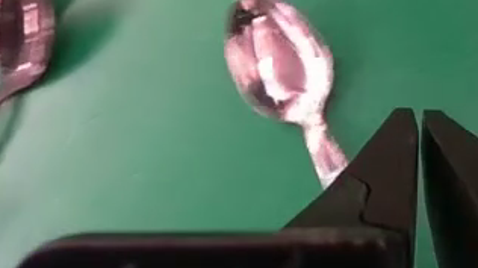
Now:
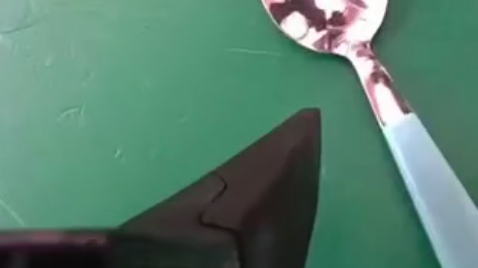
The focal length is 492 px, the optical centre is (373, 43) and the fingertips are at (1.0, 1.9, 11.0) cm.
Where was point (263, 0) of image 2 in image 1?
[238, 87]
